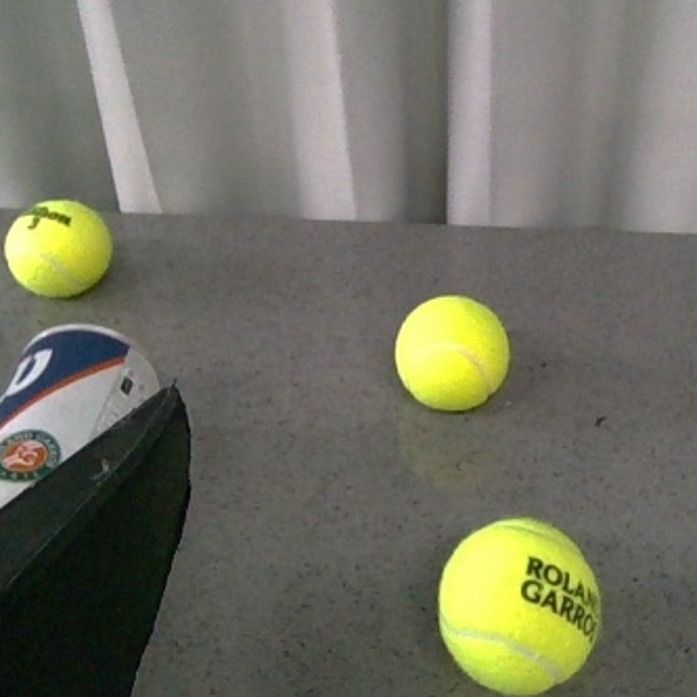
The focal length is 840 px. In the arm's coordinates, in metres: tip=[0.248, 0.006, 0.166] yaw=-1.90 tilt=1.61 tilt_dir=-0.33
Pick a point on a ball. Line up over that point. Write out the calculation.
Ball: pixel (522, 605)
Where the gripper would land: below the picture
Gap right in the picture ≈ 0.011 m
Gap up in the picture ≈ 0.138 m
Picture right, in the arm's axes = (cos(yaw), sin(yaw)) = (cos(-1.90), sin(-1.90)) = (-0.323, -0.946)
Picture up, in the arm's axes = (-sin(yaw), cos(yaw)) = (0.946, -0.323)
Move = gap right × picture right + gap up × picture up = 0.011 × (-0.323, -0.946) + 0.138 × (0.946, -0.323) = (0.127, -0.055) m
New position = tip + move = (0.248, 0.006) + (0.127, -0.055) = (0.375, -0.049) m
Distance to move = √(0.127² + (-0.055)²) = 0.138 m
Already lined up (within 0.02 m)? 0.138 ≥ 0.02, so no
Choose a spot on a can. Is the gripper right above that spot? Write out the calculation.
Can: pixel (84, 375)
Where the gripper would land: below the picture
Gap right in the picture ≈ -0.204 m
Gap up in the picture ≈ 0.261 m
Picture right, in the arm's axes = (cos(yaw), sin(yaw)) = (cos(-1.90), sin(-1.90)) = (-0.323, -0.946)
Picture up, in the arm's axes = (-sin(yaw), cos(yaw)) = (0.946, -0.323)
Move = gap right × picture right + gap up × picture up = -0.204 × (-0.323, -0.946) + 0.261 × (0.946, -0.323) = (0.313, 0.109) m
New position = tip + move = (0.248, 0.006) + (0.313, 0.109) = (0.561, 0.115) m
Distance to move = √(0.313² + 0.109²) = 0.331 m
Lined up (within 0.02 m)? 0.331 ≥ 0.02, so no
